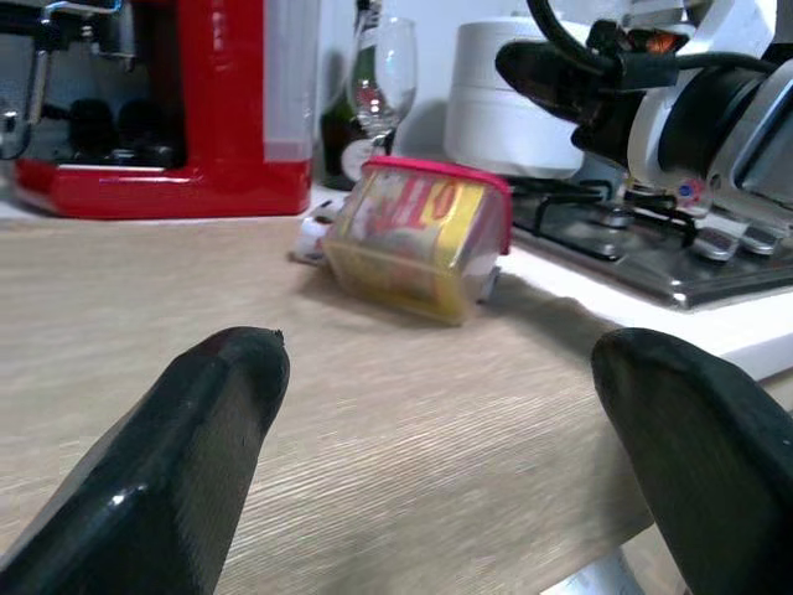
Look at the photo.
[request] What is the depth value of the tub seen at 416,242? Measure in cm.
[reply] 26.1 cm
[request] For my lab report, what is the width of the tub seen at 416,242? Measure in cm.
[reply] 9.6 cm
